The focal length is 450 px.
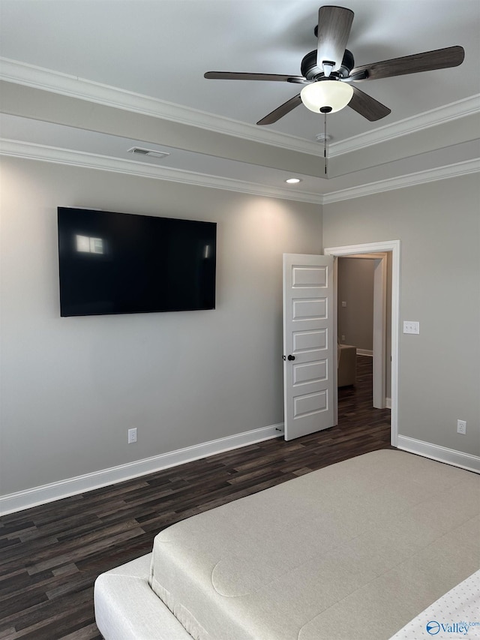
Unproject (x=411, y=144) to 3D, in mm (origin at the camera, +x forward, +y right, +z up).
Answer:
(3504, 1346, 1378)

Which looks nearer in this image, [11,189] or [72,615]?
[72,615]

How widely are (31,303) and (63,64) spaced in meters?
1.63

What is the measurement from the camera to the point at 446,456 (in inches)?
161

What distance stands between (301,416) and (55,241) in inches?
119

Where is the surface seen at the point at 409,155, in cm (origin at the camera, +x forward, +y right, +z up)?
(354, 134, 130)

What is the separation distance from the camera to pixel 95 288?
351 cm

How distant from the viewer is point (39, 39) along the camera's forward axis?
93.0 inches

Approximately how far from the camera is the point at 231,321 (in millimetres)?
4469

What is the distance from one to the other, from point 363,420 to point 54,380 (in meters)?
3.65

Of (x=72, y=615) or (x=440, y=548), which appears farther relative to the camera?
(x=72, y=615)

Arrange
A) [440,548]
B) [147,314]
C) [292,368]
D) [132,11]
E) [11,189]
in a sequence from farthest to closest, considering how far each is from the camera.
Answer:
[292,368]
[147,314]
[11,189]
[132,11]
[440,548]

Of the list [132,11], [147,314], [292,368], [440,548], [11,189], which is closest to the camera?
[440,548]

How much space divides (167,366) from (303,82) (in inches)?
104

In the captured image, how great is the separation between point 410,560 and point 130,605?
1.14 meters

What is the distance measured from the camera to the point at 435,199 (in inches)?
161

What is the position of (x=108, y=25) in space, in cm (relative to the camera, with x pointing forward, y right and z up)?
(224, -66, 148)

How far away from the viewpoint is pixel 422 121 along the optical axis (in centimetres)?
336

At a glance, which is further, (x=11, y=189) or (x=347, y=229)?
(x=347, y=229)

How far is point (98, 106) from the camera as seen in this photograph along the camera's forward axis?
2930 mm

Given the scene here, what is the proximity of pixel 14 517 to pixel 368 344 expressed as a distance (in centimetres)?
806

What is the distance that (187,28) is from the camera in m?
2.28

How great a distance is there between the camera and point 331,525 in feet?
6.41
